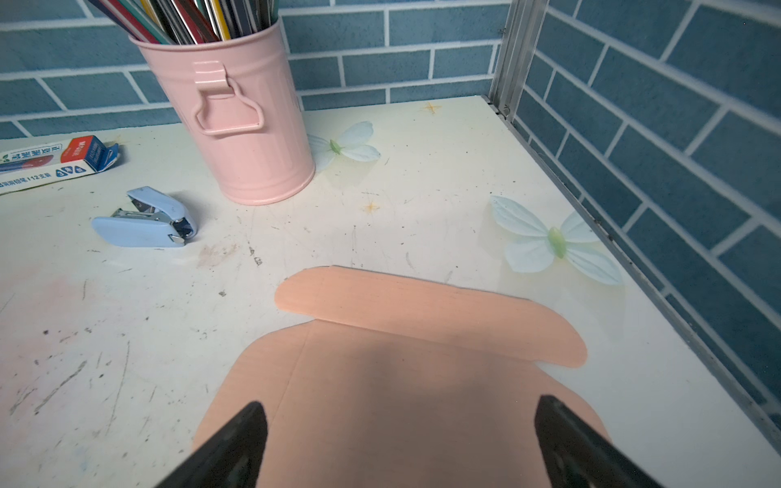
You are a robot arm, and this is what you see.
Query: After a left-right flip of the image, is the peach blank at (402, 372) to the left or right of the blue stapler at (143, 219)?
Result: left
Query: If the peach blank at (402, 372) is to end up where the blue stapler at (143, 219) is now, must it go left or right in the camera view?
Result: left
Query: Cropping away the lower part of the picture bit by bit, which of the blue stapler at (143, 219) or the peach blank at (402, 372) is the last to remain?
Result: the blue stapler
